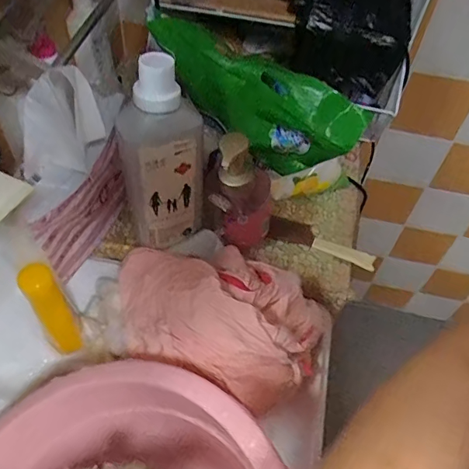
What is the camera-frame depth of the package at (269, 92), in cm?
57.0
